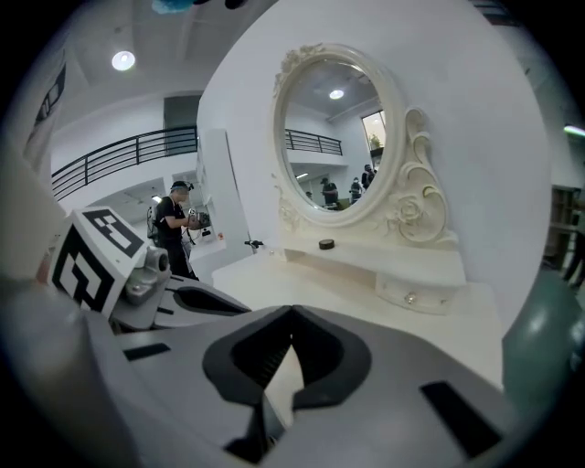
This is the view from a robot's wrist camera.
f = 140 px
Prompt: Is distance camera to point (314, 143) smaller than 27 cm?
Response: no

Prompt: Distance, point (365, 268) to point (359, 266)?
Response: 1.5 cm or so.

Prompt: Does the camera see point (214, 195) from a shorter distance than point (412, 293)?
Response: no

